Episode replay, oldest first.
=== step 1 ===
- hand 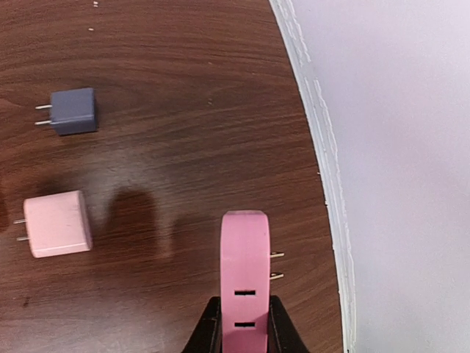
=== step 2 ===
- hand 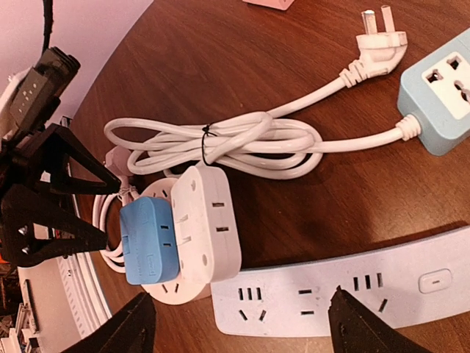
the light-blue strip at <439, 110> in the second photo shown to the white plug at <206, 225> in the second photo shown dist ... 5 inches.
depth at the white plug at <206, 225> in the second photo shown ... 5 inches.
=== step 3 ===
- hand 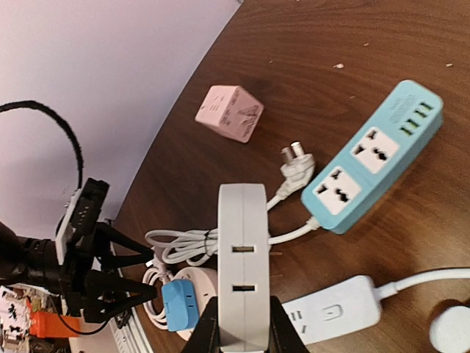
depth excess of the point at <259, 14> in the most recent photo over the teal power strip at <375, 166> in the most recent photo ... 10 inches.
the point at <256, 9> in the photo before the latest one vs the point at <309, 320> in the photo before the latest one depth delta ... 4 inches.
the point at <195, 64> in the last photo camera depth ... 23 inches.
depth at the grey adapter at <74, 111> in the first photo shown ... 6 inches.
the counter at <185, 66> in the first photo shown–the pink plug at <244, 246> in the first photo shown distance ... 8 inches.
